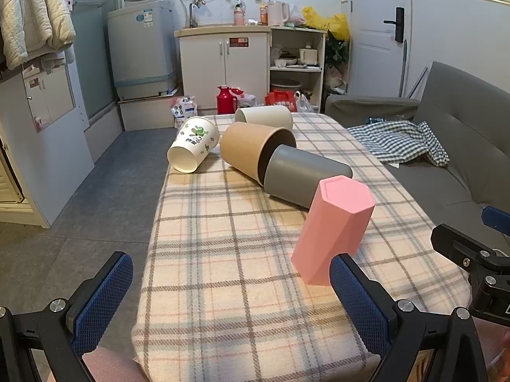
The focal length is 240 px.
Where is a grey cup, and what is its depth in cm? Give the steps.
Position in the image: (294, 173)
Opposite edges: (298, 205), (315, 154)
Size in pixels = sqrt((315 - 298)**2 + (205 - 154)**2) = 54 px
True size ~ 6.6 cm
Depth = focal length * true size / size in pixels = 240 * 6.6 / 54 = 29.3 cm
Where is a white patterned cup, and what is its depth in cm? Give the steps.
Position in the image: (199, 134)
Opposite edges: (173, 166), (211, 121)
Size in pixels = sqrt((211 - 173)**2 + (166 - 121)**2) = 59 px
True size ~ 10.0 cm
Depth = focal length * true size / size in pixels = 240 * 10.0 / 59 = 40.7 cm
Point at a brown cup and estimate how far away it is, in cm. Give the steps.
Position in the image: (246, 145)
Opposite edges: (239, 170), (268, 126)
Size in pixels = sqrt((268 - 239)**2 + (170 - 126)**2) = 53 px
True size ~ 7.6 cm
Depth = focal length * true size / size in pixels = 240 * 7.6 / 53 = 34.4 cm
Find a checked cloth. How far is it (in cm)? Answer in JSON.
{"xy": [229, 330], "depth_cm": 18.3}
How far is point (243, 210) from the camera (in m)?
0.31
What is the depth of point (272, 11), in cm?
159.1
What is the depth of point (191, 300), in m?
0.21
